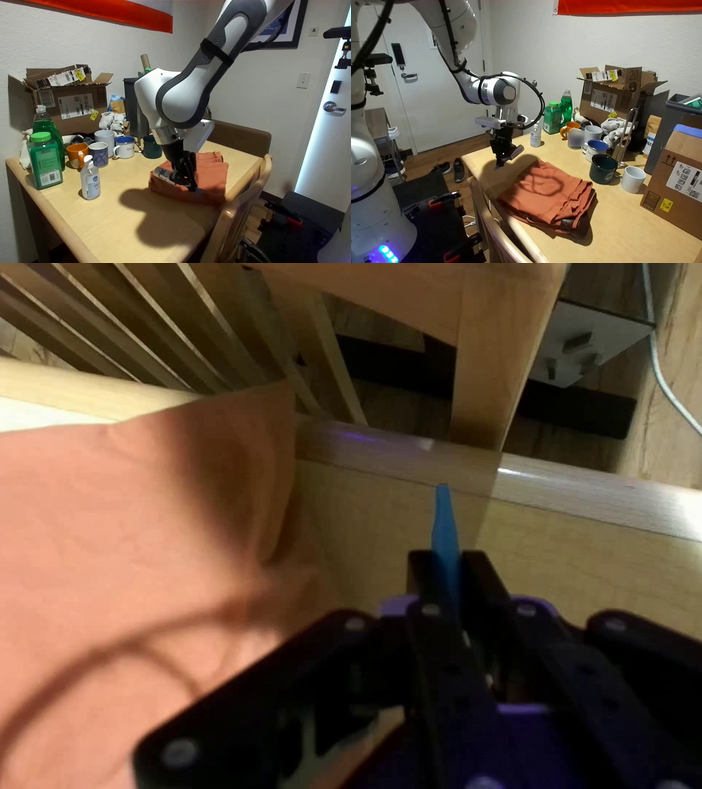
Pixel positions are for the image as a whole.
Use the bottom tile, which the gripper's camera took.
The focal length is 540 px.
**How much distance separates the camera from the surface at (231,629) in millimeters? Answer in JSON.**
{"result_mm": 246}

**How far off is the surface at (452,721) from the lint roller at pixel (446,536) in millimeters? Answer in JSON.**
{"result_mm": 89}

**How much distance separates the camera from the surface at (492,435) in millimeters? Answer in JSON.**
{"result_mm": 305}

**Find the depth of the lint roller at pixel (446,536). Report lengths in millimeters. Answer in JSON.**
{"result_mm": 167}

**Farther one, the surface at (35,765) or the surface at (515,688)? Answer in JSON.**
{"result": "surface at (35,765)"}

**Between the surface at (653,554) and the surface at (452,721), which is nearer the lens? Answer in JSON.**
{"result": "surface at (452,721)"}

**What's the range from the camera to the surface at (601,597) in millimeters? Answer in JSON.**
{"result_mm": 258}

